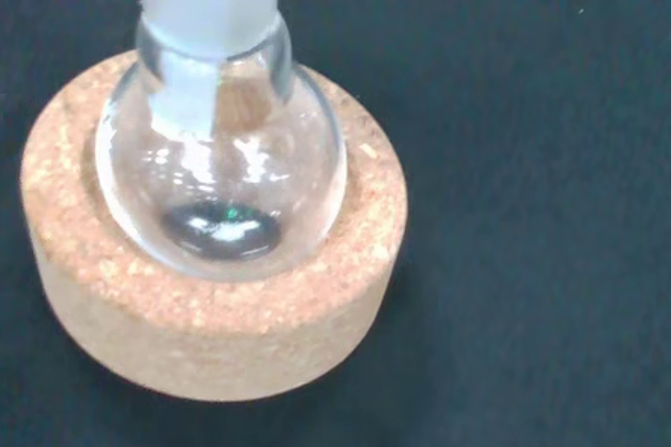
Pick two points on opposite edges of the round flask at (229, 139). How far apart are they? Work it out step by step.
True span: about 4.8 cm
Edge pixels: (97, 139), (342, 139)
Span in pixels = 342 - 97 = 245 px
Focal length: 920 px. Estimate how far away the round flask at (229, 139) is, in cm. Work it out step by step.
Depth = focal length * true span / span in pixels = 920 * 4.8 / 245 = 18.0 cm
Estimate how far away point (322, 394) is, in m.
0.206
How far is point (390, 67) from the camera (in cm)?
26.2
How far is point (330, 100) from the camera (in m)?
0.207
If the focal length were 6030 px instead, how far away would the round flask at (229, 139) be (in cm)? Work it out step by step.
Depth = focal length * true span / span in pixels = 6030 * 4.8 / 245 = 118.1 cm
